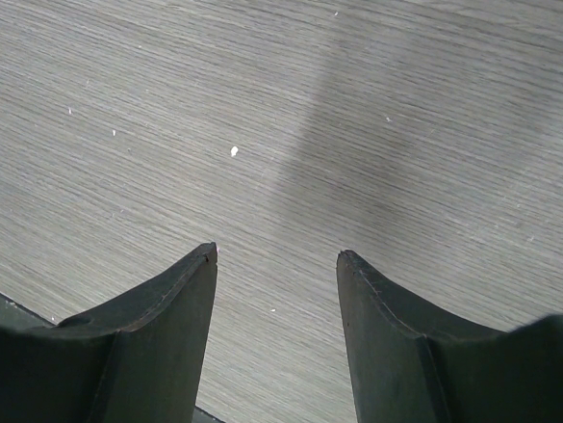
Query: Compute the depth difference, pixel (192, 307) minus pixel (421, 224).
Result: -2.9 inches
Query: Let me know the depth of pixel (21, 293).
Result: 11.9 inches
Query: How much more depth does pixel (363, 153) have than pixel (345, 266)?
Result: 2.1 inches
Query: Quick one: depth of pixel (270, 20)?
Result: 7.1 inches
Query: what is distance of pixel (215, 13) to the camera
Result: 7.3 inches
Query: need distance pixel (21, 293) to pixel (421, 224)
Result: 12.1 inches
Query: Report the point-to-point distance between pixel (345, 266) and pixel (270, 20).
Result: 4.9 inches
